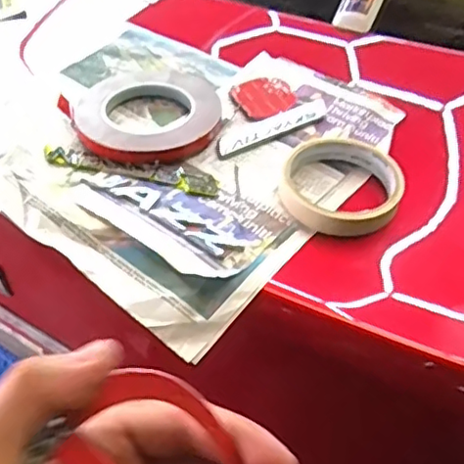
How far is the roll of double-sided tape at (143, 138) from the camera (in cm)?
54.0
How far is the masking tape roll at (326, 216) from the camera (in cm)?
46.5
